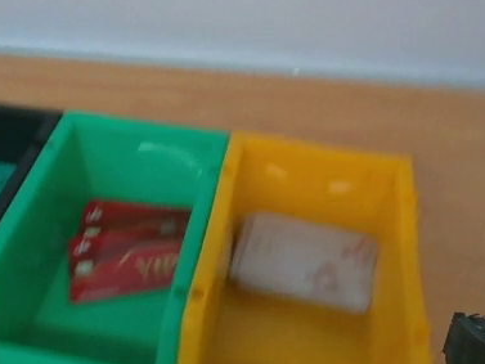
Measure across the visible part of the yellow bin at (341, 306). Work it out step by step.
Real size ≈ 12.1 cm
Edge pixels: (195, 274), (428, 325)
Size in the image = √((428 - 195)² + (325 - 274)²) = 239 px
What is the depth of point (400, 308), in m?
0.273
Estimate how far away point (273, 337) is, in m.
0.328
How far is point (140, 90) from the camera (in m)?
0.506
